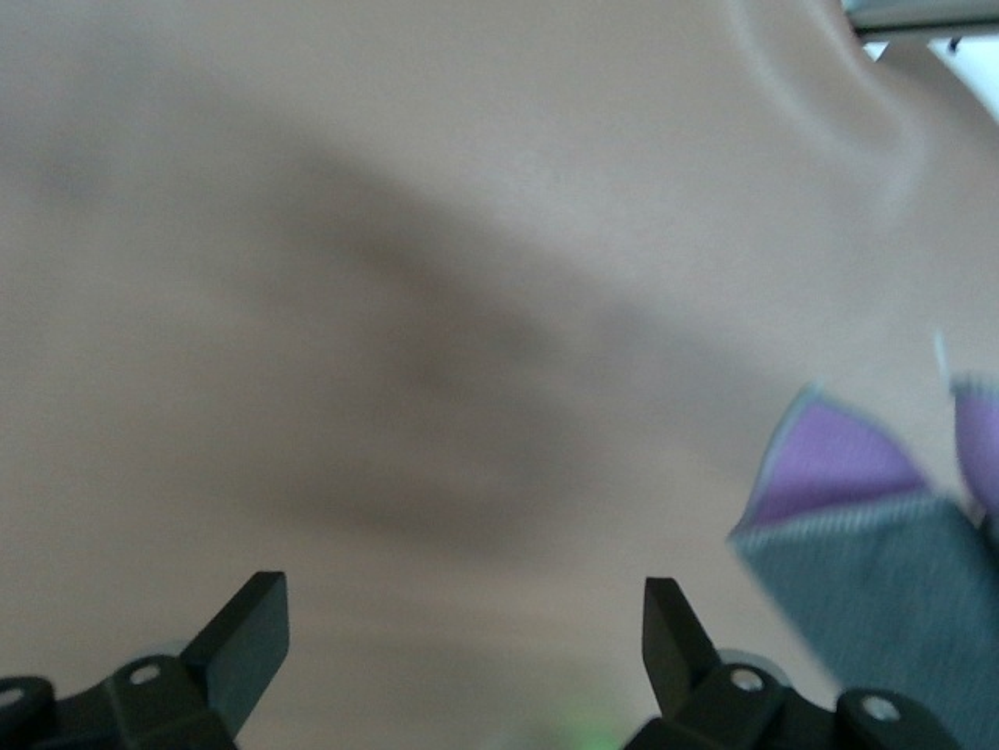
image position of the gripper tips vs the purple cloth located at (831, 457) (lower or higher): lower
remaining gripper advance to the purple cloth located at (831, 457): 72 millimetres
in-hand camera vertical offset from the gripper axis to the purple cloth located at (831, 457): 27 millimetres up
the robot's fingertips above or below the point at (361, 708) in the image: above
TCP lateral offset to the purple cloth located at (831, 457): 137 millimetres to the right
